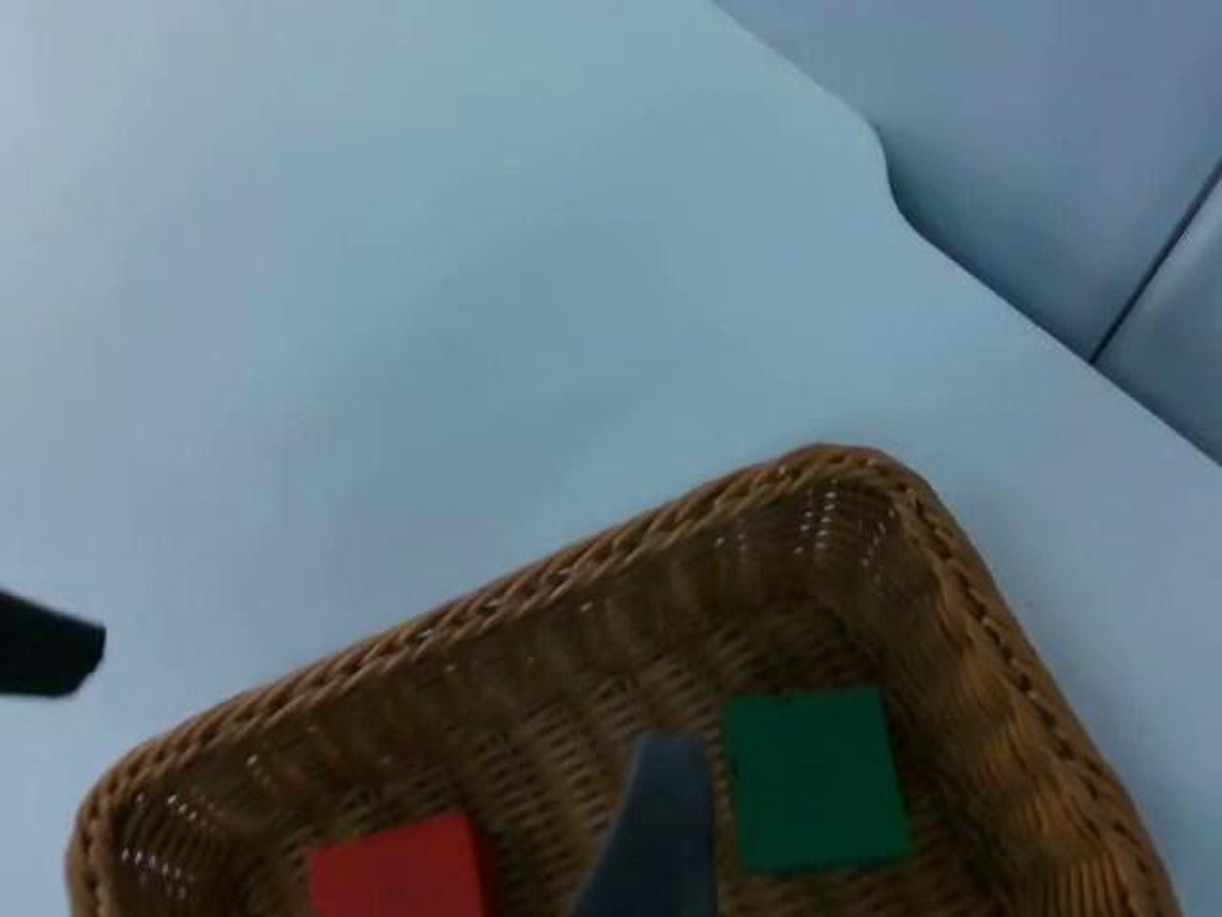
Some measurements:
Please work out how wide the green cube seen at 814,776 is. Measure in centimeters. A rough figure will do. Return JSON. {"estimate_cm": 5}
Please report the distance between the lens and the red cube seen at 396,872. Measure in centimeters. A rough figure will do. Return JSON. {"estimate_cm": 34}
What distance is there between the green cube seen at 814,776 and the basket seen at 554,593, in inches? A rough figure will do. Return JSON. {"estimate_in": 4}
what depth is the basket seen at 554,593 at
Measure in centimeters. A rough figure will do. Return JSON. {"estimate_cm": 37}
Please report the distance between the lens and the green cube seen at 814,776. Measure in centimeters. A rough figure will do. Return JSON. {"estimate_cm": 35}
